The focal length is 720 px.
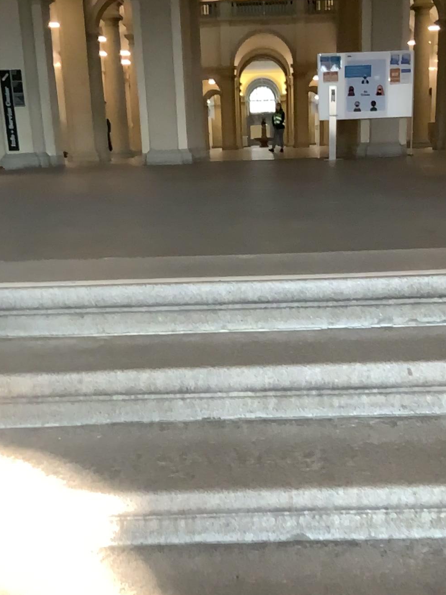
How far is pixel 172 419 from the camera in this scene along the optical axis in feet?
5.61

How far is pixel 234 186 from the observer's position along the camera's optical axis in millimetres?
4601

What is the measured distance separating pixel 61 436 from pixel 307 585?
0.66m

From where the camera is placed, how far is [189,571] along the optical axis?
1.37 m

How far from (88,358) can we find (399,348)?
758mm

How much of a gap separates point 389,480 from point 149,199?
2.94m

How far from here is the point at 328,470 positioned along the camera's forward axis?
4.78 ft

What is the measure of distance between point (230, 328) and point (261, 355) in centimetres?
18

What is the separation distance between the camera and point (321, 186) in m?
4.47

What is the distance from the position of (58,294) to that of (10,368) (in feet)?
0.92

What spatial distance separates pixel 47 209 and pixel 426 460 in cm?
284

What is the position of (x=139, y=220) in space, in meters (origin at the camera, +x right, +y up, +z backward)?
(-0.38, 0.35, -3.32)

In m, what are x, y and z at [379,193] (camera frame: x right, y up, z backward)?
(0.87, 0.58, -4.02)

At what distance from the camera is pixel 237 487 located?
1419 mm

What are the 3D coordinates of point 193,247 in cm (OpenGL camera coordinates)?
(-10, 17, -253)

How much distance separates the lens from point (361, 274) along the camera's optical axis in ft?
6.43

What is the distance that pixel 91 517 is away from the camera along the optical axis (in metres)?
1.49

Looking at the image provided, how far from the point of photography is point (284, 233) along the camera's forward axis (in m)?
2.77
